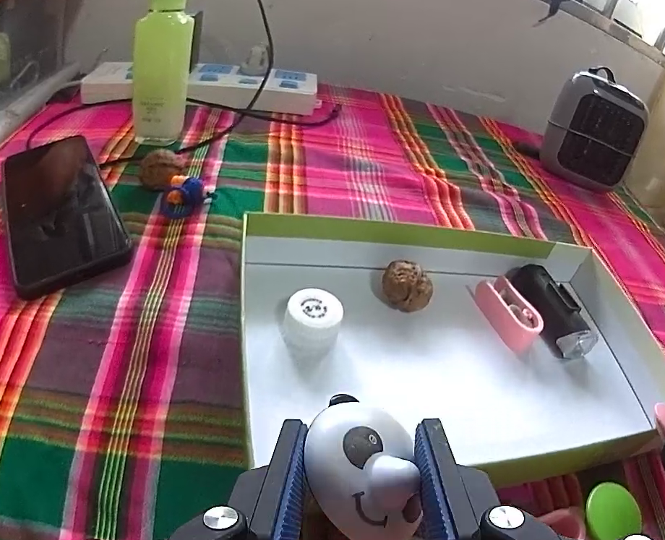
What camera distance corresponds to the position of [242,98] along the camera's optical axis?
41.6 cm

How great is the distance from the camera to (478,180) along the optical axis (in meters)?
0.40

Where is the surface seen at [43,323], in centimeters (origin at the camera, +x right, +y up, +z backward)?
(-15.0, -2.3, -19.4)

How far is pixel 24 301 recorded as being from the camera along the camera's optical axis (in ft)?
0.66

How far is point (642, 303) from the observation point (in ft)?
1.02

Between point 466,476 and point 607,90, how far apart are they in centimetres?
48.1

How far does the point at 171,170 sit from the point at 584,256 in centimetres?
29.4

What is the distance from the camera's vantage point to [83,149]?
29.4 cm

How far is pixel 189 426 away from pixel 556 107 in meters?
0.48

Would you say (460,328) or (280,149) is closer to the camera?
(460,328)

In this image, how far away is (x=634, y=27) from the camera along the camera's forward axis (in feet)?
1.89

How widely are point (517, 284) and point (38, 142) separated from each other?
1.358 feet

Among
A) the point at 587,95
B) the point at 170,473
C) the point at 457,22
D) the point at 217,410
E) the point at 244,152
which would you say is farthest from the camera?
the point at 457,22

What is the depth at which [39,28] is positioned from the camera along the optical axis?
40.4 centimetres

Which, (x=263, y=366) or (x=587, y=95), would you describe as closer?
(x=263, y=366)

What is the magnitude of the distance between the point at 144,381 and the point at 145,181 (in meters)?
0.15

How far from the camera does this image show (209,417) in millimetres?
176

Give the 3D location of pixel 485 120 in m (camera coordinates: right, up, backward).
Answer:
(0.204, 0.209, -0.560)

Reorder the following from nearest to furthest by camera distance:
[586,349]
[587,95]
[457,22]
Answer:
[586,349], [587,95], [457,22]

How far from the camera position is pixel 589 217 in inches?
16.09

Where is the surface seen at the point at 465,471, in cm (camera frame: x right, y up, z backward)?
(2.9, -4.4, -8.8)

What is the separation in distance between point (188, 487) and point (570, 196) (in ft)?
1.51

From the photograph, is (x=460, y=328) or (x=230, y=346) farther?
(x=460, y=328)
